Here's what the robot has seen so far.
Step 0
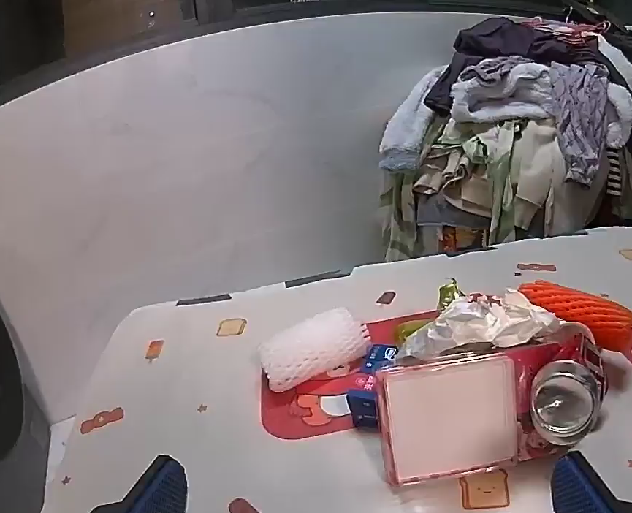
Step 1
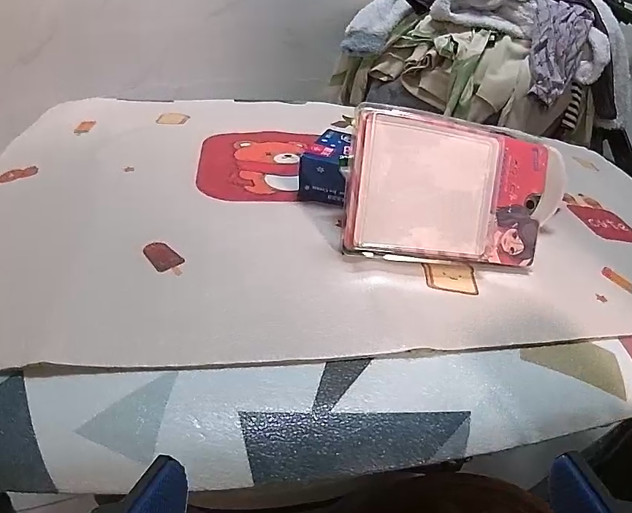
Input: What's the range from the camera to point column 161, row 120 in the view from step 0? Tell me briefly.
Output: 114 centimeters.
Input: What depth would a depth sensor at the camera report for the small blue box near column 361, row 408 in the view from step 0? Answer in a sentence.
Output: The camera is 40 centimeters from the small blue box near column 361, row 408 in the view from step 0.
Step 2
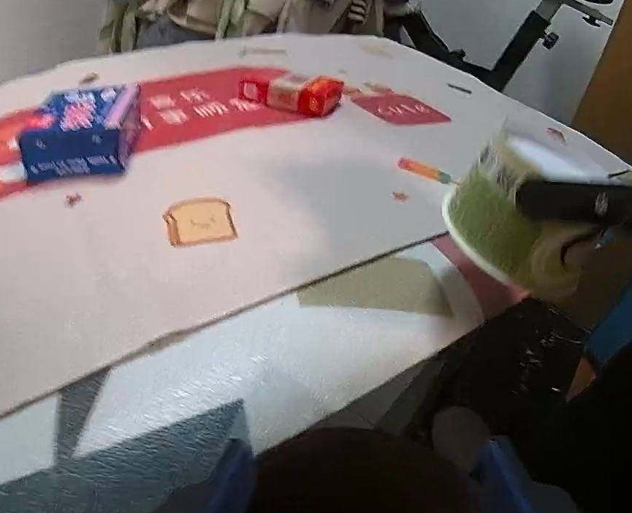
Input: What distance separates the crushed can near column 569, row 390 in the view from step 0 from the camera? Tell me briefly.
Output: 28 centimeters.
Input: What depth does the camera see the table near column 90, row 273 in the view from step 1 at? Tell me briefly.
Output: Roughly 27 centimeters from the viewpoint.
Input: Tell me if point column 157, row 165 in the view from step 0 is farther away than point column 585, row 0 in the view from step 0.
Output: no
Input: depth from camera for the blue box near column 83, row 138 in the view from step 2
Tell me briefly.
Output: Depth: 27 centimeters.
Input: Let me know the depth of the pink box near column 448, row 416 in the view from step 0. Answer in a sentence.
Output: The camera is 32 centimeters from the pink box near column 448, row 416 in the view from step 0.
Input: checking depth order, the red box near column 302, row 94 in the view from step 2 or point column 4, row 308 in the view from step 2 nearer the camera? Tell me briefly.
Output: It's point column 4, row 308 in the view from step 2.
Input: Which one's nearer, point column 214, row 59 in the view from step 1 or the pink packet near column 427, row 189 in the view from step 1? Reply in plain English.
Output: Closer: the pink packet near column 427, row 189 in the view from step 1
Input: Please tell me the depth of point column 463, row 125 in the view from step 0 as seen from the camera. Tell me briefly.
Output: 104 centimeters from the camera.
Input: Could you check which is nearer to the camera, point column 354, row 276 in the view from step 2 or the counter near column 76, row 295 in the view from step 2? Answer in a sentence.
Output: The counter near column 76, row 295 in the view from step 2 is nearer the lens.
